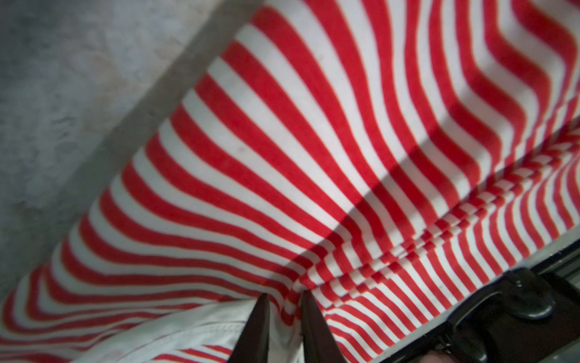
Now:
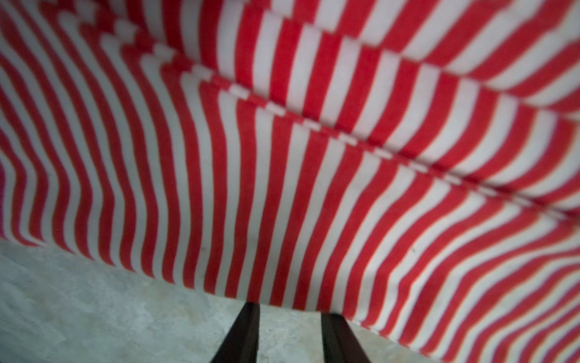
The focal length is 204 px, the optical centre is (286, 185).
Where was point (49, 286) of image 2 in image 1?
out of view
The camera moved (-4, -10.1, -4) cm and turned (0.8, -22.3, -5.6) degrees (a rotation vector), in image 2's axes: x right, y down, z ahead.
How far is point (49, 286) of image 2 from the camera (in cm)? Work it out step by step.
Same point in image 1: out of view, so can't triangulate
Depth by eye: about 13.3 cm
